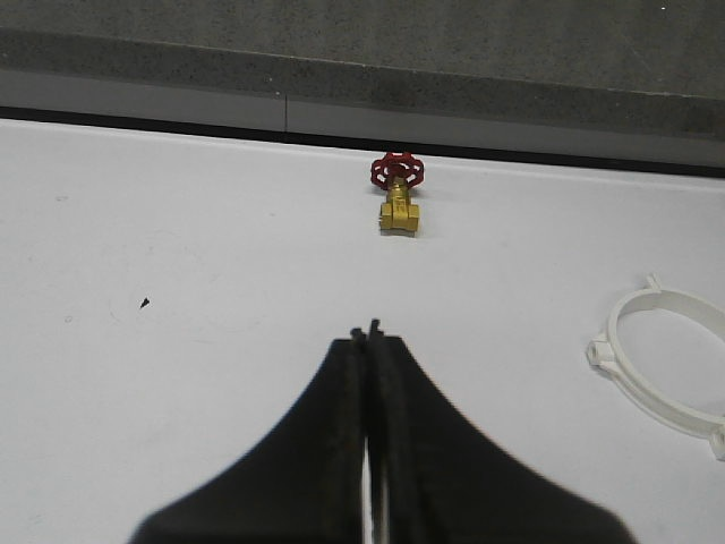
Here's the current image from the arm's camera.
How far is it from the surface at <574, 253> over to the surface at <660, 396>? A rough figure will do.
16 cm
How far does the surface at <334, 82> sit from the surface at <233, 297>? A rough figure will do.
24 cm
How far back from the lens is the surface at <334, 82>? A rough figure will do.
55 cm
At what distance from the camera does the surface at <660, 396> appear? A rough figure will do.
38 cm
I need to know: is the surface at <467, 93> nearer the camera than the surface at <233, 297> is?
No
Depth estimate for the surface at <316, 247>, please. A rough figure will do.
48 cm
